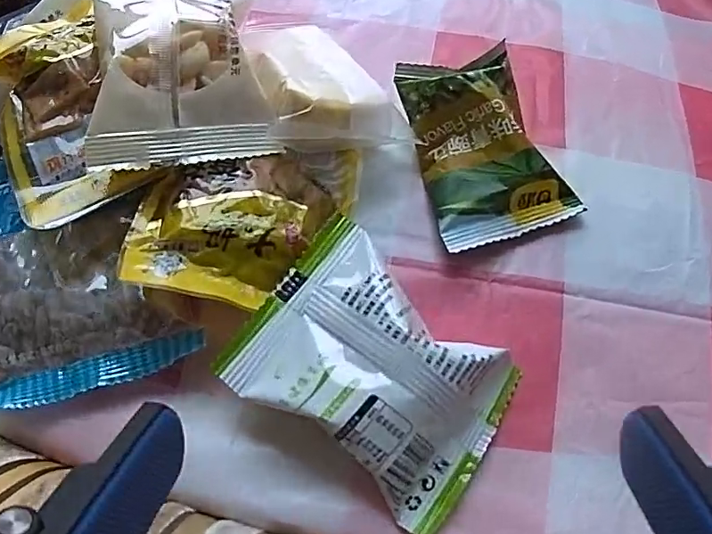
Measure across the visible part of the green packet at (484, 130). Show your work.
Real span ~ 6.1 cm
Edges: (465, 65), (517, 239)
Apparent span = sqrt((517 - 465)**2 + (239 - 65)**2) = 182 px
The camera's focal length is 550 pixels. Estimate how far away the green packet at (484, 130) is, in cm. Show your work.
Distance from the camera = focal length * real span / apparent span = 550 * 6.1 / 182 = 18.4 cm
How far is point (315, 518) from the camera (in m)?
0.135
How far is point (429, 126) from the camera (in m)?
0.183
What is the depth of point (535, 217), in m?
0.178
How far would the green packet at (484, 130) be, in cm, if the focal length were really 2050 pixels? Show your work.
Distance from the camera = focal length * real span / apparent span = 2050 * 6.1 / 182 = 68.7 cm
